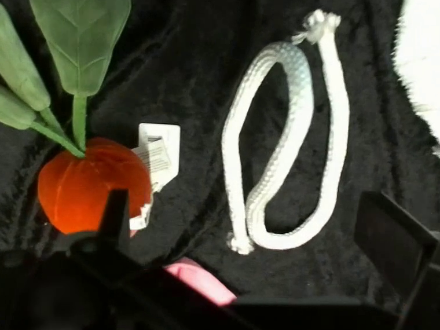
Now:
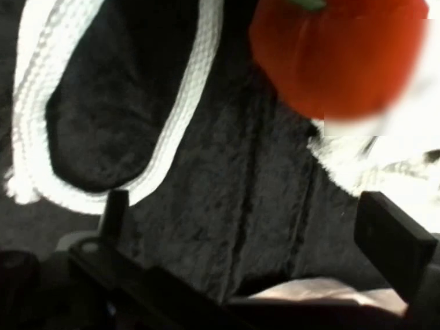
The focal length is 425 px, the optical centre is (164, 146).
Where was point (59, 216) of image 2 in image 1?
[267, 254]
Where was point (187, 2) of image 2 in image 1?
[319, 95]
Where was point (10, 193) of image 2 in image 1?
[233, 248]
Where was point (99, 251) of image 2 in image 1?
on the gripper
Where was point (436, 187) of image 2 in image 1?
out of view
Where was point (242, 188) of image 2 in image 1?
[391, 196]
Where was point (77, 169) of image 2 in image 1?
[272, 220]
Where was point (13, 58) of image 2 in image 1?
[219, 168]
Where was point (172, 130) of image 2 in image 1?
[330, 176]
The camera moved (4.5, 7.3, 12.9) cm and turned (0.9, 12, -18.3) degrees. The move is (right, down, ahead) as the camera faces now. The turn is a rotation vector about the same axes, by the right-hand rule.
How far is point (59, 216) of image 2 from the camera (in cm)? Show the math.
Same point in image 1: (267, 254)
Lens distortion: small
With the camera's turn undone = (267, 254) rotated by (-0.9, -12, 18.3) degrees = (139, 271)
Parallax in x = 139 − 59 = 80 px
Pixels from centre = 139 − 164 = -25 px
Depth = (focal length × move right − pixels from centre × move ahead) ÷ parallax = (425 × 4.5 − (-25) × 12.9) ÷ 80 = (1912.5 − (-322.5)) ÷ 80 = 2235 ÷ 80 = 27.9 cm
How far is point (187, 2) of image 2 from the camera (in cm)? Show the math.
Same point in image 1: (319, 95)
Lens distortion: small
With the camera's turn undone = (319, 95) rotated by (-0.9, -12, 18.3) degrees = (232, 139)
Parallax in y = 139 − 2 = 137 px
Pixels from centre = 139 − 146 = -7 px
Depth = (focal length × move down − pixels from centre × move ahead) ÷ parallax = (425 × 7.3 − (-7) × 12.9) ÷ 137 = (3102.5 − (-90.3)) ÷ 137 = 3192.8 ÷ 137 = 23.3 cm
